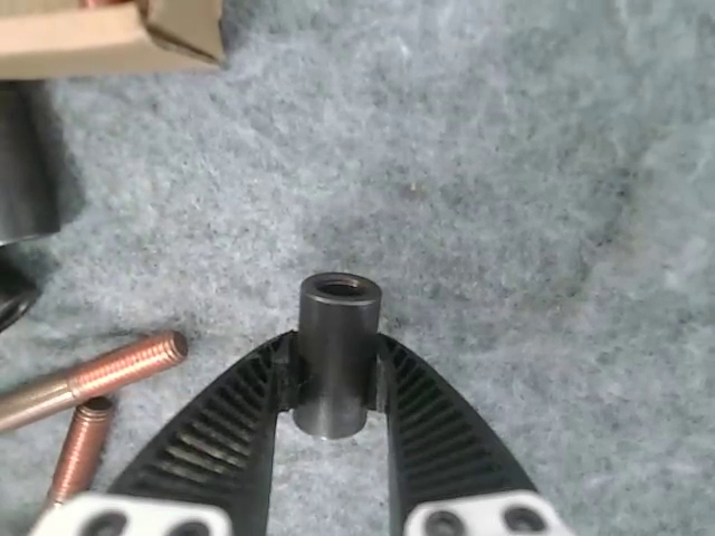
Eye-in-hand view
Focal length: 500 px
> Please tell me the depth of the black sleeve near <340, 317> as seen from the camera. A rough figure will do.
That's 0.11 m.
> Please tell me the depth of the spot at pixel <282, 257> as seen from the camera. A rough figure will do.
That's 0.13 m.
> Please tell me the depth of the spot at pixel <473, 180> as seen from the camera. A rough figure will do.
That's 0.12 m.
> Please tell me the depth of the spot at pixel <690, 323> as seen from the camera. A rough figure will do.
That's 0.13 m.
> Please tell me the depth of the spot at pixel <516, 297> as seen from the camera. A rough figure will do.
That's 0.13 m.
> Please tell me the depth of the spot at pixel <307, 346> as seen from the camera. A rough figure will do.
That's 0.11 m.
